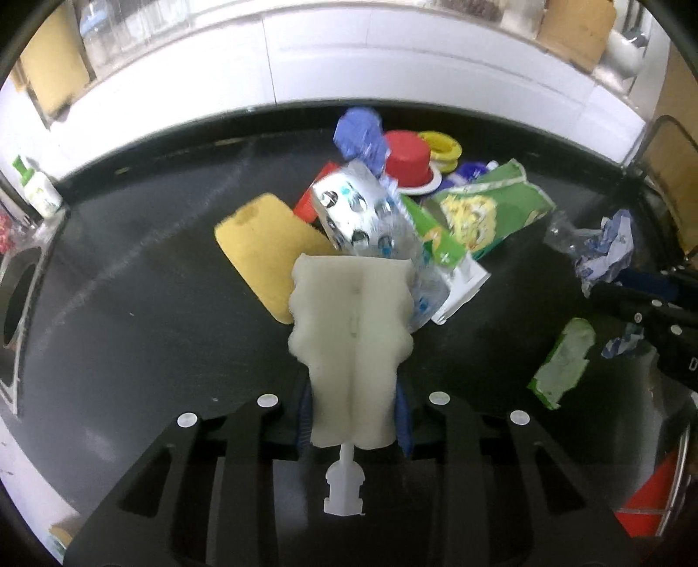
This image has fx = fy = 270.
Query: Find the distance between the yellow sponge seen at x=261, y=244 and the camera. (in centimetres) Just the number.
Result: 18.8
Query: Find the distance between the green snack bag seen at x=484, y=214 and the camera. (in centimetres) Just the number.
Result: 18.2
Query: Find the distance between the silver blister pack seen at x=362, y=214 and the camera. (in centimetres) Just the number.
Result: 15.2
Query: Find the distance between the upturned red cup seen at x=408, y=158 and the camera. (in centimetres) Just the number.
Result: 21.6
Query: Find the distance between the white tiled wall seen at x=392, y=56 and the camera. (in centimetres) Just the number.
Result: 21.9
Query: Find the distance between the spot at pixel x=281, y=285 and the camera. (in centimetres) Just the number.
Result: 17.6
Query: Give the depth of the black countertop seen at x=153, y=305 relative to the camera. (in centimetres) Just the number.
Result: 19.7
Query: Estimate the distance that separates the upturned red cup seen at x=408, y=158 and the yellow sponge seen at x=261, y=244. (in centimetres) Just the number.
Result: 14.5
